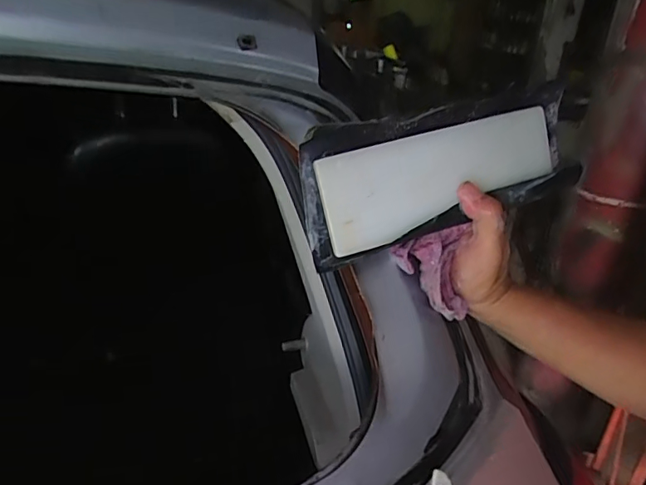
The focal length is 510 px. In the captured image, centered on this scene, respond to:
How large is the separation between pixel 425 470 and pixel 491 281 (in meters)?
0.158

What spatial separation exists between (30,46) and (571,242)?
1.743 meters

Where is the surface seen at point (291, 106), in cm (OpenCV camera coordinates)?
(-2.8, -12.0, 45.3)

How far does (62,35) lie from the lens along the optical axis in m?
0.373

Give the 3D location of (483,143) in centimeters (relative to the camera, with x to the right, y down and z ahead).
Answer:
(13.1, -8.1, 41.8)

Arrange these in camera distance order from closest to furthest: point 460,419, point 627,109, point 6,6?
point 6,6
point 460,419
point 627,109

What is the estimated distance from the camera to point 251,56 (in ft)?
1.470

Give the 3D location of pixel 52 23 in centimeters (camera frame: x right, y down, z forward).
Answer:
(-19.2, -15.5, 36.5)

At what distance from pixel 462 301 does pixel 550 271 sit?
1.513 meters

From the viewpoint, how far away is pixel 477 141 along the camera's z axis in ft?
1.366

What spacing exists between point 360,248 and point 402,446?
15.1 centimetres

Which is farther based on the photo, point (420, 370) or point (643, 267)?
point (643, 267)

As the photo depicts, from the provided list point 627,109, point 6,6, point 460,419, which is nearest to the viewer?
point 6,6

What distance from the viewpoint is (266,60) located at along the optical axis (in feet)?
1.500

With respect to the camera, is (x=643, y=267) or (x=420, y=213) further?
(x=643, y=267)

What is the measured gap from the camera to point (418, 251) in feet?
1.407

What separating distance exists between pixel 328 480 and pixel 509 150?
289 mm

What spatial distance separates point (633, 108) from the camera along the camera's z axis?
157.4 cm

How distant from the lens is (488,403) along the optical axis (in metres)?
0.446

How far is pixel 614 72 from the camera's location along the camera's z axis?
1595mm

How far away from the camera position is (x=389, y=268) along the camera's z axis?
443mm

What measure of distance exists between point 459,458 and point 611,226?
156.5cm
